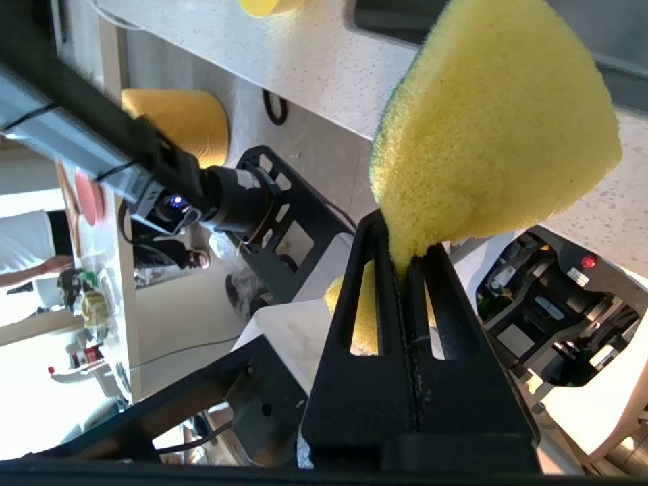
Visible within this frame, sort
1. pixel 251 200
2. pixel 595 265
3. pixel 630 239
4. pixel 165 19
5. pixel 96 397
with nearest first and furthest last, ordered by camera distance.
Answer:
1. pixel 630 239
2. pixel 251 200
3. pixel 165 19
4. pixel 595 265
5. pixel 96 397

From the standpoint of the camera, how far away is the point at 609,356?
3.079ft

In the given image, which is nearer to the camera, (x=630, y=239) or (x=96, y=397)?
(x=630, y=239)

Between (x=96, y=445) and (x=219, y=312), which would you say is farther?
(x=219, y=312)

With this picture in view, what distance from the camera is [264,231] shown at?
2.062 ft

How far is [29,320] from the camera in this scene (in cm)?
372.4

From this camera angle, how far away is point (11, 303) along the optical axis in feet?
12.305

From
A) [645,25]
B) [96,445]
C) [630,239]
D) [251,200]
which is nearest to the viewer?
[96,445]

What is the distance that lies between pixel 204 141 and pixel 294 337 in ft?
6.878

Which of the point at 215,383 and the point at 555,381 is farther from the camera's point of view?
the point at 555,381

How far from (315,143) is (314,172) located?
0.408ft

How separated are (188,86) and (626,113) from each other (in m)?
2.725

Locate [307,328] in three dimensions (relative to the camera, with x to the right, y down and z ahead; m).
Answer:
(-0.012, 0.064, 0.331)

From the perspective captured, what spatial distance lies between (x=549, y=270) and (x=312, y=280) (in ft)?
2.296

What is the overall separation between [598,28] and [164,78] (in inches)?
114.73

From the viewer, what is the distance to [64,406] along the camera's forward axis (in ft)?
11.676

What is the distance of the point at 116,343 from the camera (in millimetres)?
1596

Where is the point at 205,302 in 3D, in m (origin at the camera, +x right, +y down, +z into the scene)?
(-0.545, 0.276, 2.055)

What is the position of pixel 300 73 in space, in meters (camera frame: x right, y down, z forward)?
(-0.028, -0.203, 0.525)

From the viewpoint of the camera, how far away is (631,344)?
858 millimetres

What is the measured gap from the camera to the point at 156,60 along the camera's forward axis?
2965mm

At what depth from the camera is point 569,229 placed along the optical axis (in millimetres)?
325

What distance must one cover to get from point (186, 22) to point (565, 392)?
3.649ft
